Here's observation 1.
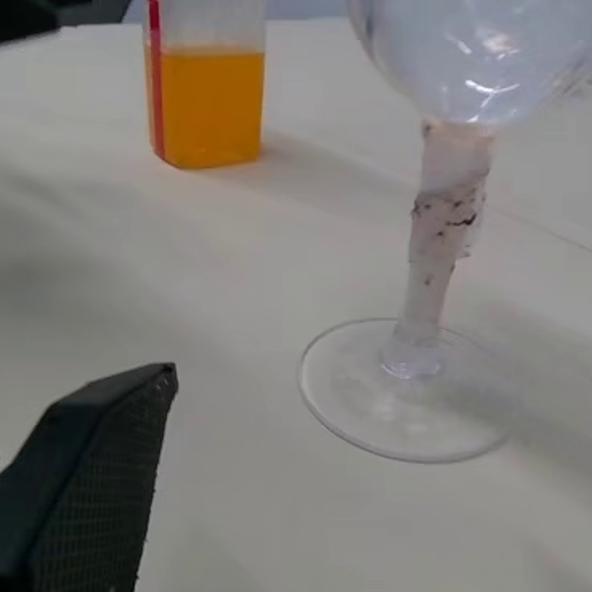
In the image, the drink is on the left.
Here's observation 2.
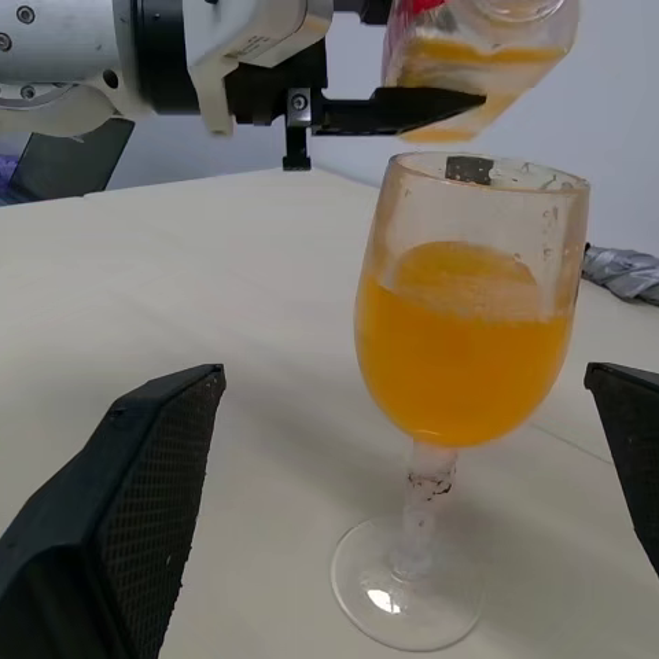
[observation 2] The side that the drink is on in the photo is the right.
